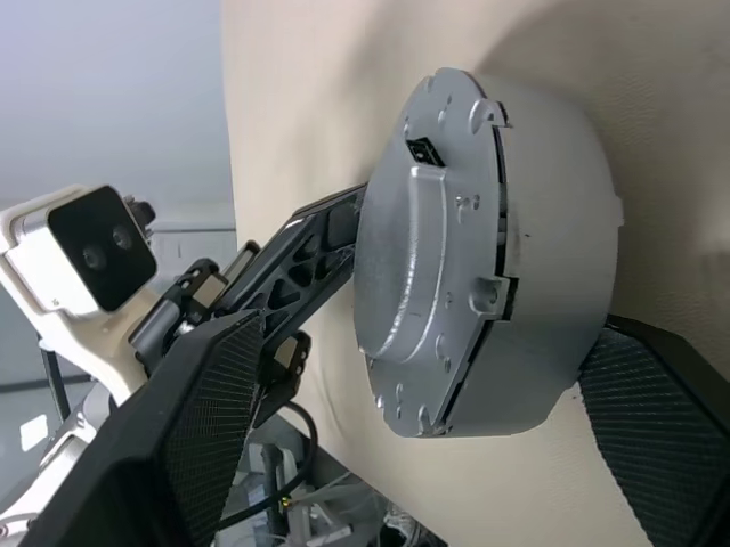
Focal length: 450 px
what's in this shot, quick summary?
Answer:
A round grey metal housing sits between black gripper fingers on a beige surface, with another robot arm and a white camera-like module to the left.
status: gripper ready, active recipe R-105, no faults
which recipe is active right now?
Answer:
The active recipe is R-105.
How far back from the lens is the spot at [488, 21]? (in centimetres)
Answer:
Around 13.8 cm.
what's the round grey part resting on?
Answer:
a plain beige surface
Ranking the spot at [135, 319] and the spot at [590, 237] by distance from the camera, which comes out farther?
Answer:
The spot at [135, 319].
Between the motor housing near [548, 286] and the spot at [87, 347], what's closest to the camera?
Answer:
The motor housing near [548, 286].
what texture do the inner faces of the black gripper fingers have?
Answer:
fine ridged grid
Measure the straight-line distance from the spot at [510, 164] to the motor housing near [548, 286]. (in centimetres)
Answer:
Around 2.1 cm.
